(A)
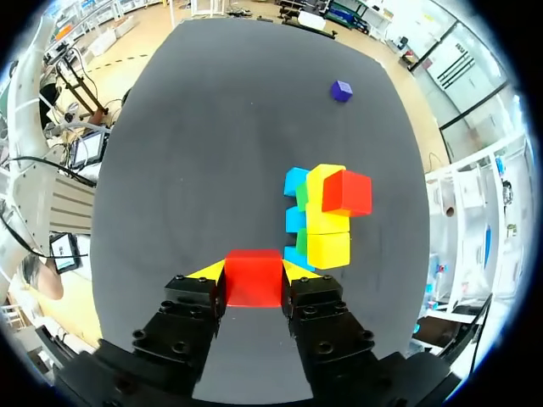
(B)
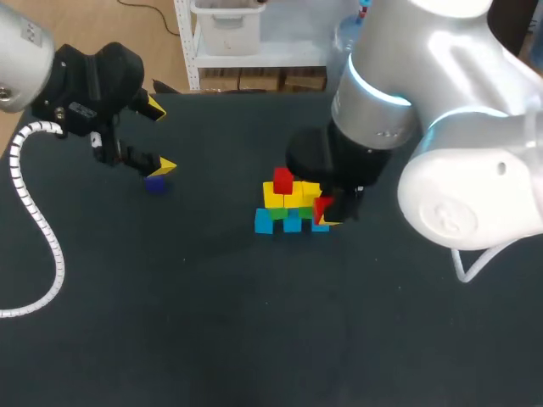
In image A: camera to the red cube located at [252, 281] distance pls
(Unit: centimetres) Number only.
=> 8.7
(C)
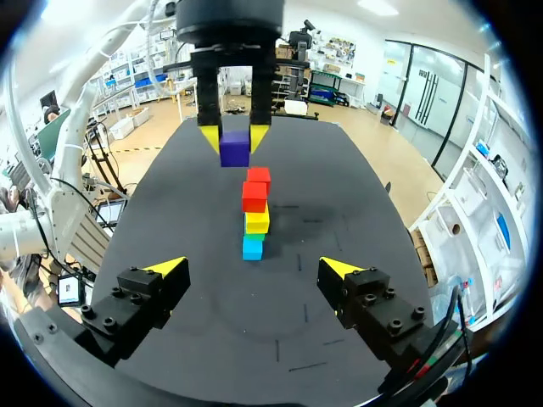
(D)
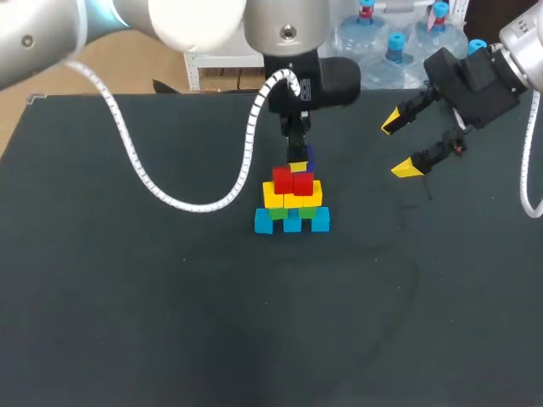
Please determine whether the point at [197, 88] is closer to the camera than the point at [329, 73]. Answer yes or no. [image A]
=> yes
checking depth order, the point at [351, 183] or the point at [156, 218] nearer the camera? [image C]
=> point at [156, 218]
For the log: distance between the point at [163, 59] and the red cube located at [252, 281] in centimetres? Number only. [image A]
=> 42.3
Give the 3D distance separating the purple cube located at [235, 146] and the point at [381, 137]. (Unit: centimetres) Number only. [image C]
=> 354.7
